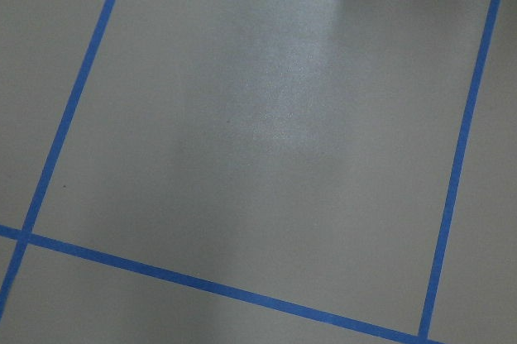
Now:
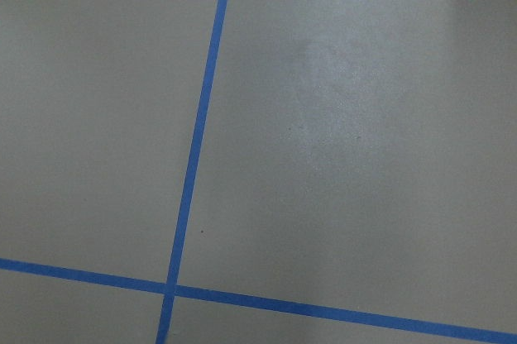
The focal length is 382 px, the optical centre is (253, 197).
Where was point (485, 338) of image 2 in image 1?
[300, 313]
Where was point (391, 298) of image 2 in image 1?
[228, 269]
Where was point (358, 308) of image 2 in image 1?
[197, 274]
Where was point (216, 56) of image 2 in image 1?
[107, 19]
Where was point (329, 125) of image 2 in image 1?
[203, 106]
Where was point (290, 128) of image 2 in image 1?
[166, 102]
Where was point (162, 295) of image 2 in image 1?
[15, 241]
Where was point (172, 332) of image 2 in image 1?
[20, 276]
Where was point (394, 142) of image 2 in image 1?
[257, 132]
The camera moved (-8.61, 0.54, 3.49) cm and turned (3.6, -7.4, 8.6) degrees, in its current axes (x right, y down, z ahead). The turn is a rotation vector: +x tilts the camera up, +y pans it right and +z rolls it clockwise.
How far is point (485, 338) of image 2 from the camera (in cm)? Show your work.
Same point in image 1: (300, 313)
Lens distortion: small
With the camera's turn undone = (300, 313) rotated by (-3.6, 7.4, -8.6) degrees = (372, 331)
Parallax in x = 372 - 485 = -113 px
Pixels from centre = 372 - 253 = 119 px
Depth = (focal length × move right - pixels from centre × move ahead) / parallax = (382 × (-8.61) - 119 × 3.49) / (-113) = (-3289.02 - 415.31) / (-113) = -3704.33 / (-113) = 32.8 cm
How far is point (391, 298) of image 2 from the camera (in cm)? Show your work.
Same point in image 1: (228, 269)
Lens distortion: small
With the camera's turn undone = (228, 269) rotated by (-3.6, 7.4, -8.6) degrees = (290, 294)
Parallax in x = 290 - 391 = -101 px
Pixels from centre = 290 - 253 = 37 px
Depth = (focal length × move right - pixels from centre × move ahead) / parallax = (382 × (-8.61) - 37 × 3.49) / (-101) = (-3289.02 - 129.13) / (-101) = -3418.15 / (-101) = 33.8 cm
